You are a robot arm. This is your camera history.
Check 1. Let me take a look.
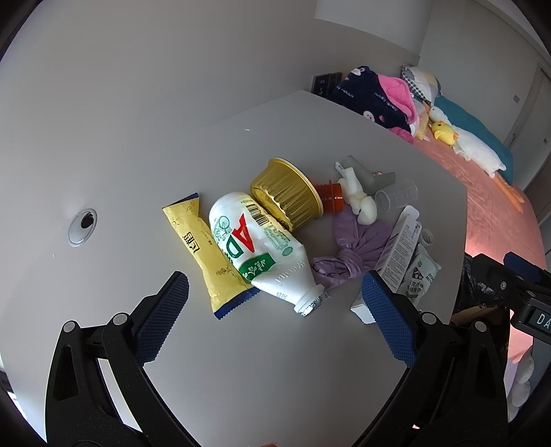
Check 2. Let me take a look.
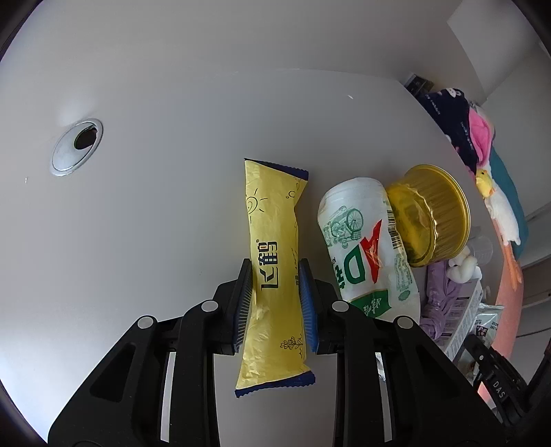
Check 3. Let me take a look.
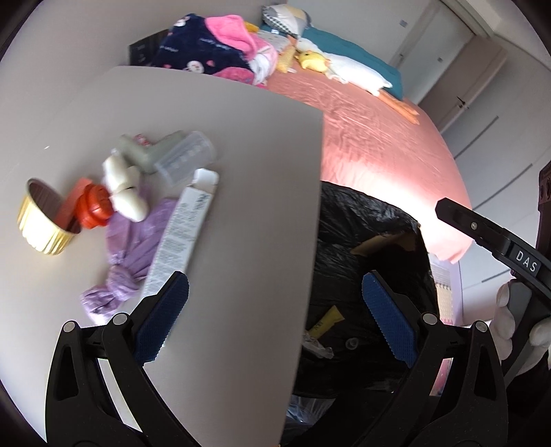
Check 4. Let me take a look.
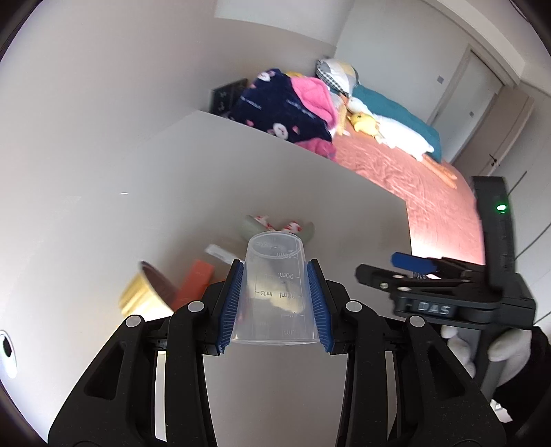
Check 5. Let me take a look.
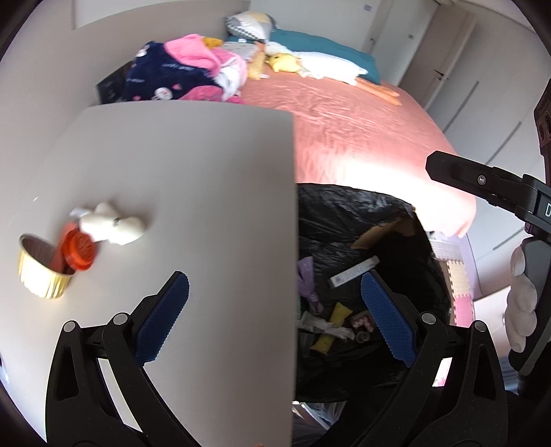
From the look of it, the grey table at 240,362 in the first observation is 15.4cm from the camera.
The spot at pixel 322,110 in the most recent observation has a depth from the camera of 95.2cm.
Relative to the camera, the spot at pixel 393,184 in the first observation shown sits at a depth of 25.9cm.
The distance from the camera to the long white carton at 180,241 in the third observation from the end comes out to 16.0cm.
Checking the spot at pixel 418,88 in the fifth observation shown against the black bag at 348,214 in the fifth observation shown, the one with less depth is the black bag at 348,214 in the fifth observation shown.
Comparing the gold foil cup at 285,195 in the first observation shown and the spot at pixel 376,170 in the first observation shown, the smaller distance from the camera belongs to the gold foil cup at 285,195 in the first observation shown.
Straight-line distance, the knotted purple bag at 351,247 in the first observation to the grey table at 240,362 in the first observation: 15.6cm.
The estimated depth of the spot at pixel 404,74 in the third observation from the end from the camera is 271.4cm.
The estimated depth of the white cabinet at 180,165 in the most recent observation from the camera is 25.4cm.
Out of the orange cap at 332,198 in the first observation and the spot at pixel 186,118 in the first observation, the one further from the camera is the spot at pixel 186,118 in the first observation.
